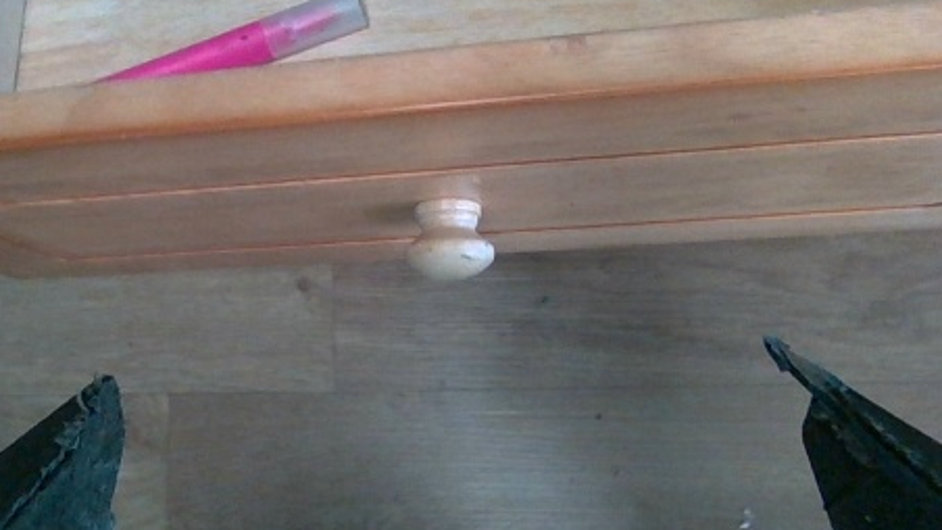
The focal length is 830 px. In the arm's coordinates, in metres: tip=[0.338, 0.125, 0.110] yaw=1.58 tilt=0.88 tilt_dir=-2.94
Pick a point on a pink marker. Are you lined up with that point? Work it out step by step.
Pink marker: at (332, 15)
Spot straight below the gripper: (548, 478)
Gap right in the image ≈ -0.058 m
Gap up in the image ≈ 0.147 m
Image right, in the arm's axes = (cos(yaw), sin(yaw)) = (cos(1.58), sin(1.58)) = (-0.009, 1.000)
Image up, in the arm's axes = (-sin(yaw), cos(yaw)) = (-1.000, -0.009)
Move = gap right × image right + gap up × image up = -0.058 × (-0.009, 1.000) + 0.147 × (-1.000, -0.009) = (-0.146, -0.059) m
Target = tip + move = (0.338, 0.125) + (-0.146, -0.059) = (0.192, 0.066) m
Distance to move = √((-0.146)² + (-0.059)²) = 0.157 m
Lined up (within 0.02 m)? 0.157 ≥ 0.02, so no
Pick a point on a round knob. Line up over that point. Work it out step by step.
Round knob: at (449, 253)
Spot straight below the gripper: (548, 478)
Gap right in the image ≈ -0.015 m
Gap up in the image ≈ 0.051 m
Image right, in the arm's axes = (cos(yaw), sin(yaw)) = (cos(1.58), sin(1.58)) = (-0.009, 1.000)
Image up, in the arm's axes = (-sin(yaw), cos(yaw)) = (-1.000, -0.009)
Move = gap right × image right + gap up × image up = -0.015 × (-0.009, 1.000) + 0.051 × (-1.000, -0.009) = (-0.051, -0.015) m
Target = tip + move = (0.338, 0.125) + (-0.051, -0.015) = (0.287, 0.110) m
Distance to move = √((-0.051)² + (-0.015)²) = 0.053 m
Lined up to begin with (within 0.02 m)? 0.053 ≥ 0.02, so no
